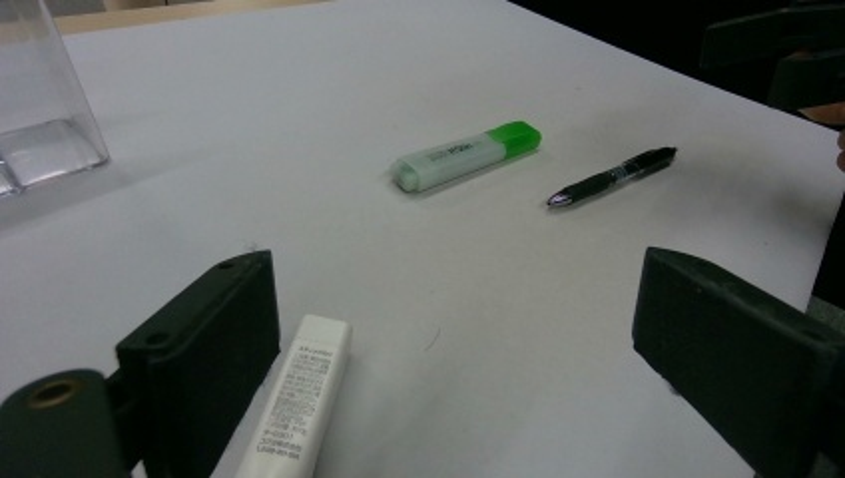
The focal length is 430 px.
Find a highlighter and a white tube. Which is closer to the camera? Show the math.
Highlighter: pixel (441, 164), depth ~ 26.3 cm
White tube: pixel (285, 443), depth ~ 13.1 cm
Depths: 13.1 < 26.3
Closer to the camera: white tube
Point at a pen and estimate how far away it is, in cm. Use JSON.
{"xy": [646, 164], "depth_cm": 31.1}
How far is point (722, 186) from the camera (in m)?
0.326
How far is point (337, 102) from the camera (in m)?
0.324
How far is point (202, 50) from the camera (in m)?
0.350
